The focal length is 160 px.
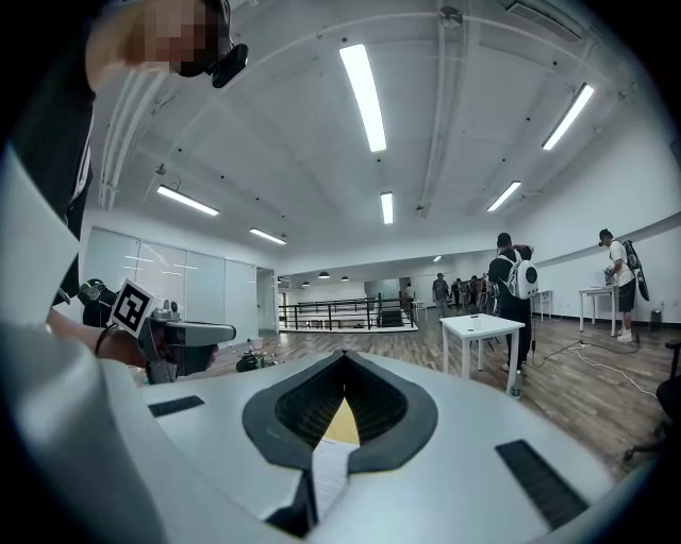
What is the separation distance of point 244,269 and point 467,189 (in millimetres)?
6443

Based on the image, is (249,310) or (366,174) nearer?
(366,174)

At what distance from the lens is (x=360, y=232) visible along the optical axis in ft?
16.511

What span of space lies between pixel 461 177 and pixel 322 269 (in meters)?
4.595

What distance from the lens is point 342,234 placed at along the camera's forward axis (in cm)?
517.5

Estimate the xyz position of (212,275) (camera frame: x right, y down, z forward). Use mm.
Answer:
(-3362, 12, 3429)

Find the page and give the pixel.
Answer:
[328,473]

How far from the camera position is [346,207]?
4.292 metres

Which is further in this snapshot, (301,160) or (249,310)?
(249,310)

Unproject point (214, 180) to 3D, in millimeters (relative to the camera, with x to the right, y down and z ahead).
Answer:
(-2811, -2057, 2622)

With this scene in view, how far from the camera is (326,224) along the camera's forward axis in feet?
17.298

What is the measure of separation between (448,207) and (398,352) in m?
4.093

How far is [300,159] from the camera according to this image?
2641 mm

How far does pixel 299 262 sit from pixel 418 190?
14.123 feet

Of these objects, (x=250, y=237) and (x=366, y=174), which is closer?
(x=366, y=174)

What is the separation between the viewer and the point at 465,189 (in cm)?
311.7

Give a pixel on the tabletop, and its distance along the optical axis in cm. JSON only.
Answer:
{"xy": [343, 422], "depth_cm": 45.4}

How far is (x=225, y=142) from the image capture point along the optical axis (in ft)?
6.312

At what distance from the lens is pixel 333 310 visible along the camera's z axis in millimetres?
5603
